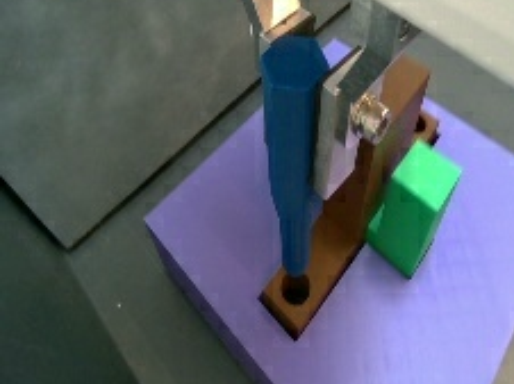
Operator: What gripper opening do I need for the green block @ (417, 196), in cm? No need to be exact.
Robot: 3cm
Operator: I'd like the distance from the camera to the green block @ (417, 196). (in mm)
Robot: 201mm
